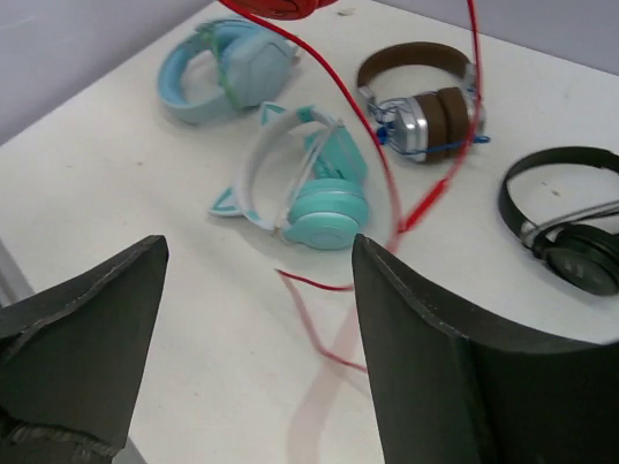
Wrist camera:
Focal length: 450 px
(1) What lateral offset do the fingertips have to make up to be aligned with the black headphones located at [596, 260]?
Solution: 0.273 metres right to line up with the black headphones located at [596, 260].
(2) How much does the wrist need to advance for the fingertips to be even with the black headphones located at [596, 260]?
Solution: 0.115 metres more.
